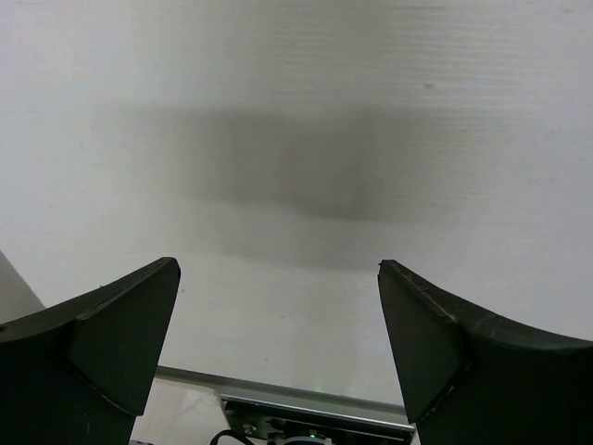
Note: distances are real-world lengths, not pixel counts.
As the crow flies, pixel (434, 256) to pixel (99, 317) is 0.175 metres.
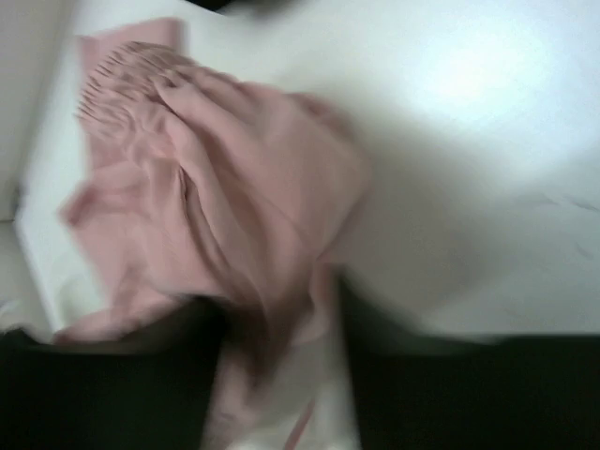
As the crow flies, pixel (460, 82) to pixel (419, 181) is 0.065 metres.
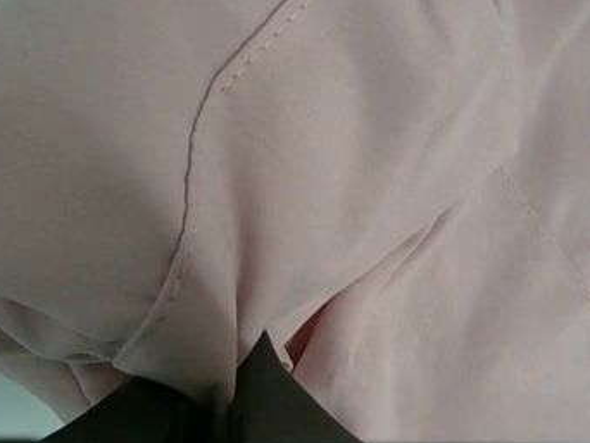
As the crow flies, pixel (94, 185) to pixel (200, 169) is 0.018 metres.
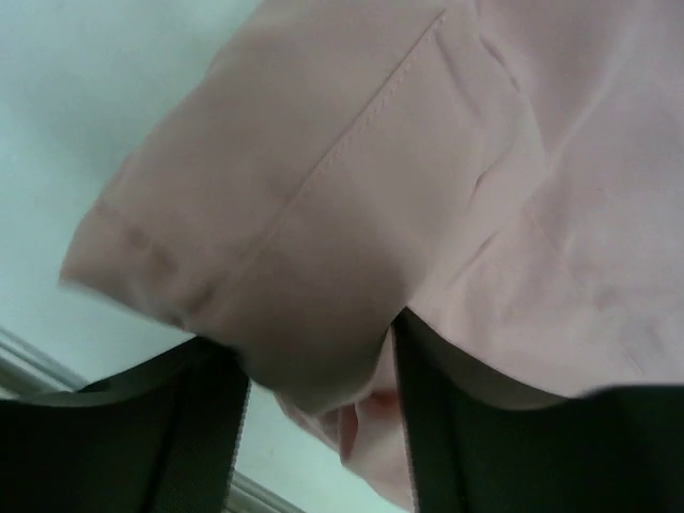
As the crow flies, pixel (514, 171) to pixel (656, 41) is 0.067 metres.
